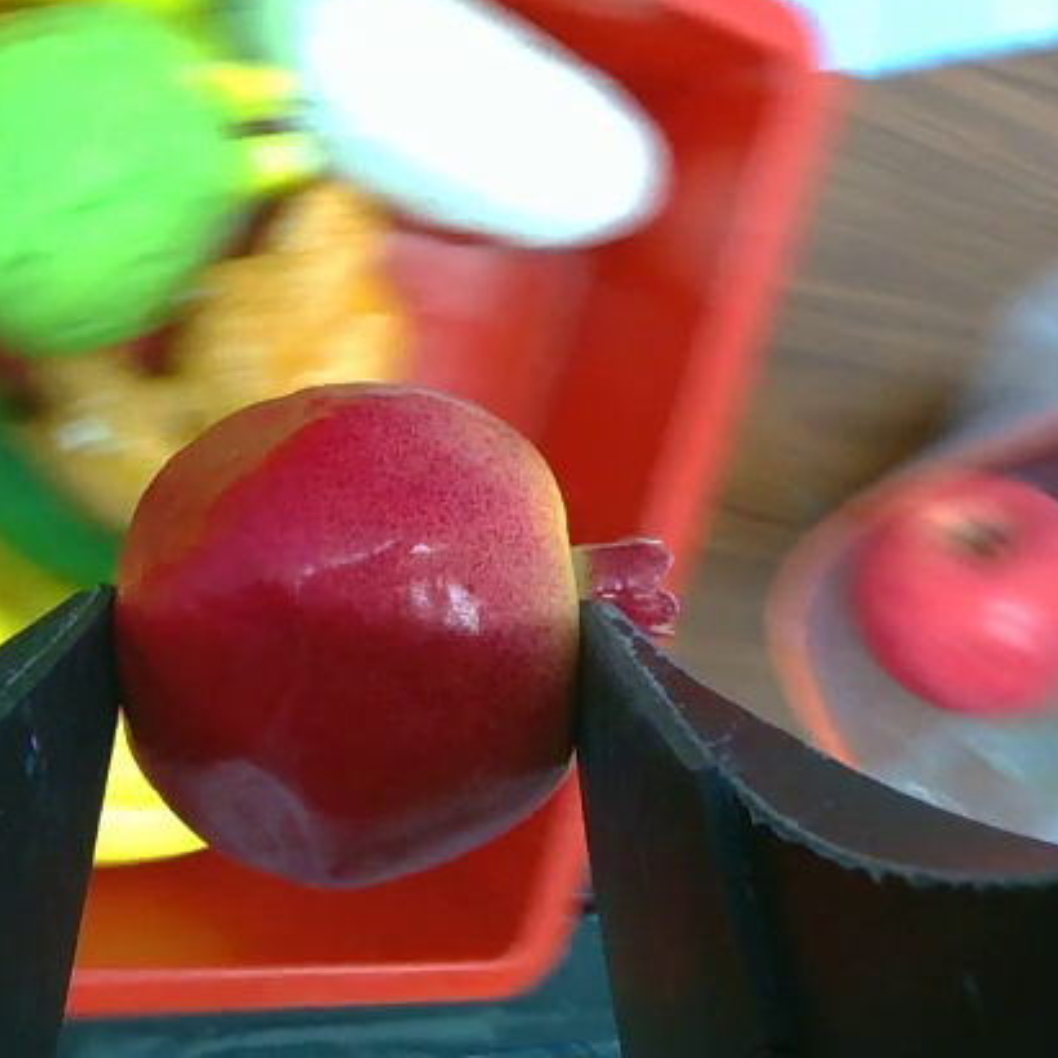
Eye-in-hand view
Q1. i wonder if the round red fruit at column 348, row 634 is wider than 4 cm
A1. Yes.

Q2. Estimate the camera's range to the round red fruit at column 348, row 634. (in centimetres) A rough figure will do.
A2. About 11 cm.

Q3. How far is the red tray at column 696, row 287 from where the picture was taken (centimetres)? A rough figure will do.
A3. Somewhere near 28 cm.

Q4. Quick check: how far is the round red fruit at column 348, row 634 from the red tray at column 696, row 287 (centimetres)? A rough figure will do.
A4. About 20 cm.

